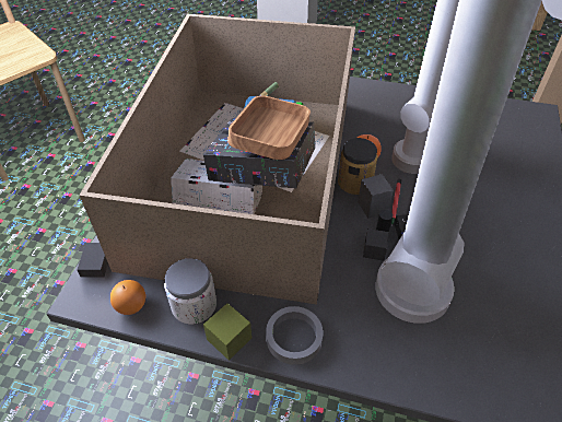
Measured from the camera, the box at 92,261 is 98 centimeters away.
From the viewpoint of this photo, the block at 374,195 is 103 centimeters away.
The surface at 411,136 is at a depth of 112 centimeters.
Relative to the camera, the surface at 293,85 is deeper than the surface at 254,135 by 32 centimeters.
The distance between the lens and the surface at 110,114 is 255 centimeters.
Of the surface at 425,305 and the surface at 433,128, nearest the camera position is the surface at 433,128.
